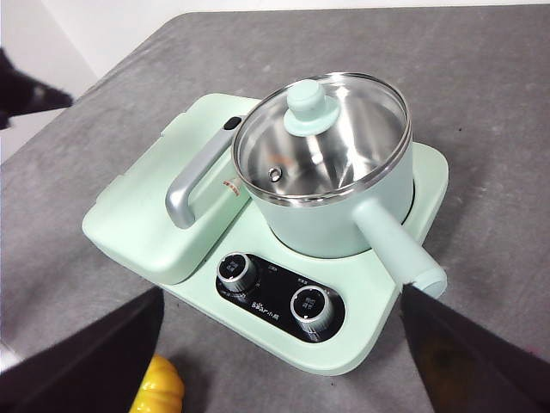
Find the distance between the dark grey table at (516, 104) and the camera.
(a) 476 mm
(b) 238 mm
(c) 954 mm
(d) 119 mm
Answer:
(a) 476 mm
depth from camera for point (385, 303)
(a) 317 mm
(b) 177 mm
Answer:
(a) 317 mm
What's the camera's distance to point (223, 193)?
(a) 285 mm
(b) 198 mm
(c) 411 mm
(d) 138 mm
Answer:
(c) 411 mm
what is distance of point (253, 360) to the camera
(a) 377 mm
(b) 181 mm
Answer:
(a) 377 mm
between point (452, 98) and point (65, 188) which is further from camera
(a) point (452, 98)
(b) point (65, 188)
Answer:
(b) point (65, 188)
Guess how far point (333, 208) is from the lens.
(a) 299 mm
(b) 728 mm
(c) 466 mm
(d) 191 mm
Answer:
(a) 299 mm
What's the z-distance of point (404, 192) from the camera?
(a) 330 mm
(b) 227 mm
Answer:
(a) 330 mm
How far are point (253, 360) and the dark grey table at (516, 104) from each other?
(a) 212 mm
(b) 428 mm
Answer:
(b) 428 mm
